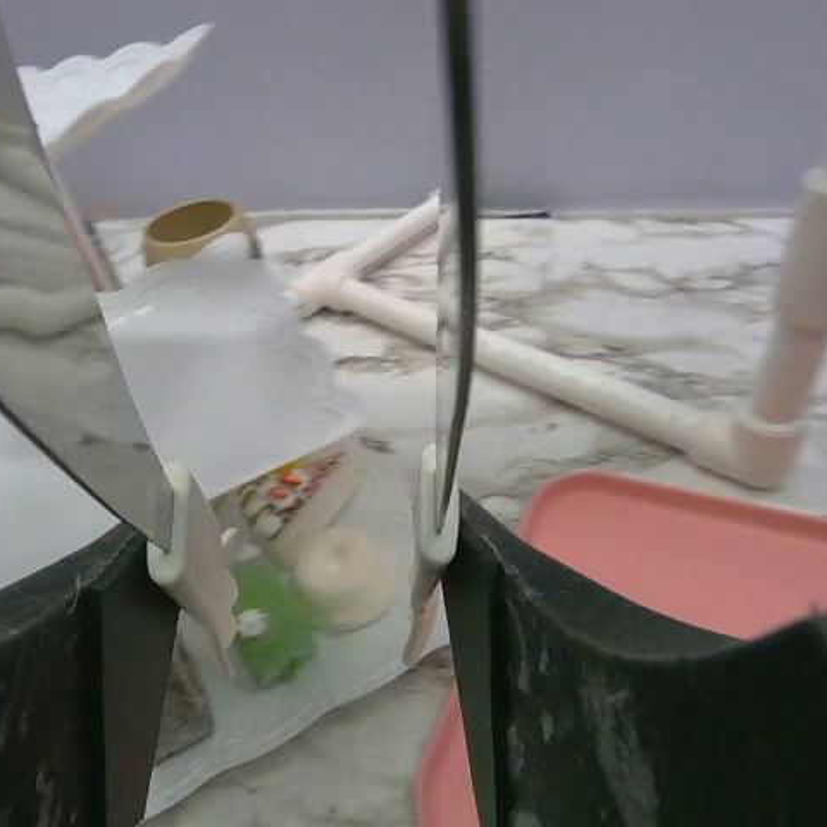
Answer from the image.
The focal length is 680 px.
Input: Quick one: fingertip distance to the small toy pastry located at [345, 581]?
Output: That's about 20.8 centimeters.
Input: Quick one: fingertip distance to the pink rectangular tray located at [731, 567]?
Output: That's about 27.8 centimeters.
